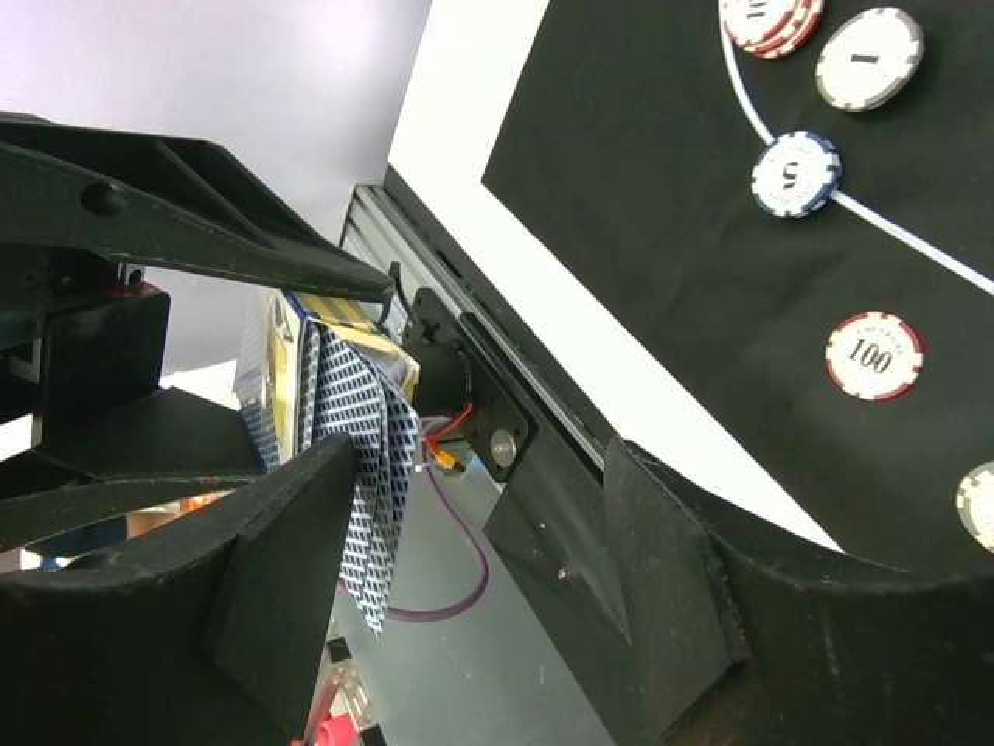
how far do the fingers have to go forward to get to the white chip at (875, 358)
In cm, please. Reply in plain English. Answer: 10.0 cm along the approach axis.
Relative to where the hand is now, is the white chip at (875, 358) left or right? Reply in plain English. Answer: Right, no doubt.
